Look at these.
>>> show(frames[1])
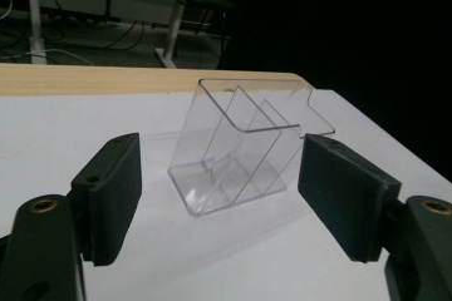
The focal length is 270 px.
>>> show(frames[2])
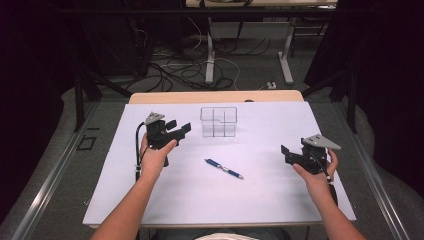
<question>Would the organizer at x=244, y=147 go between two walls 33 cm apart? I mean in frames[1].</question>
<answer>Yes.</answer>
